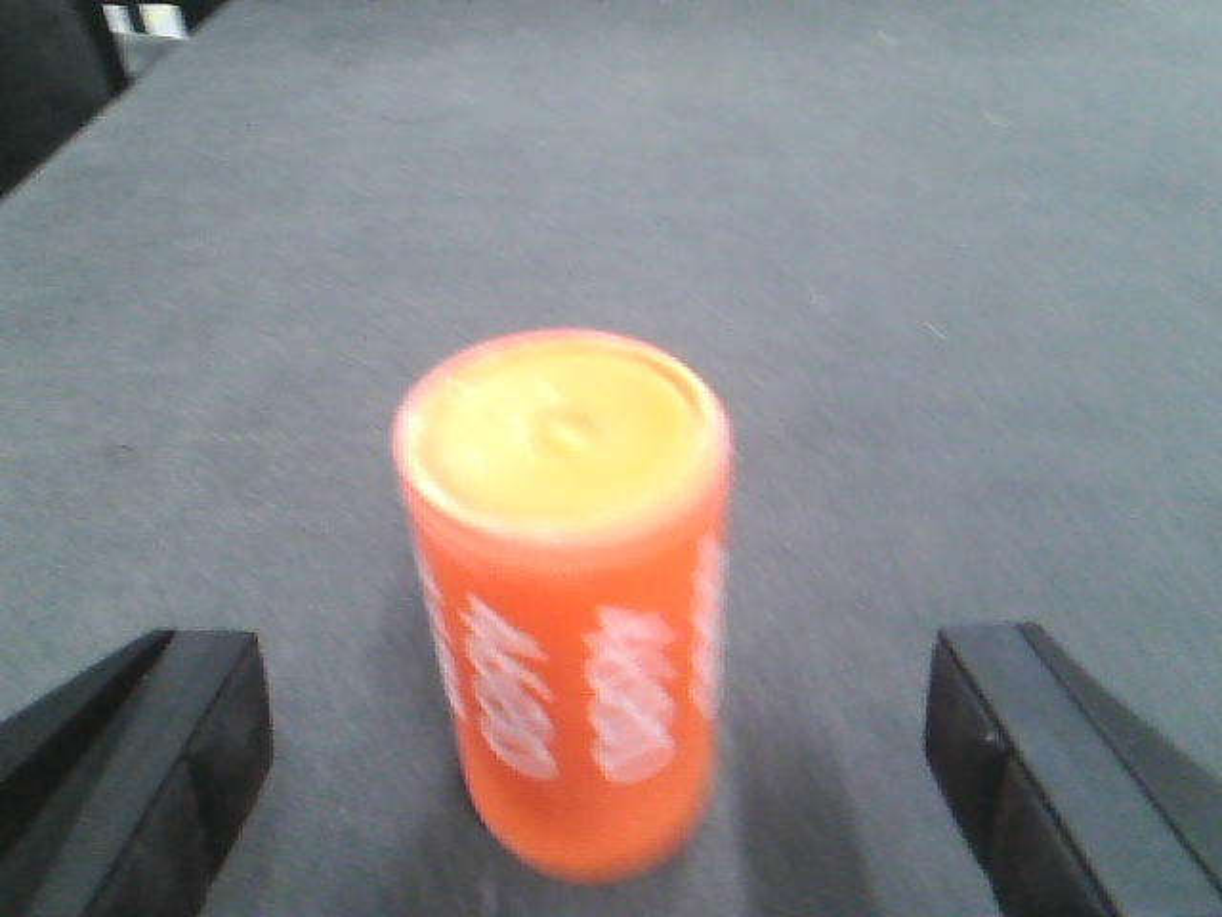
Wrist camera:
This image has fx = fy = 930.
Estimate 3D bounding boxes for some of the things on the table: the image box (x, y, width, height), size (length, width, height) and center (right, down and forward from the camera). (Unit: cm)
- orange cylindrical bottle: [393, 331, 338, 552], [4.7, 4.5, 8.0], [-0.7, 2.6, 15.0] cm

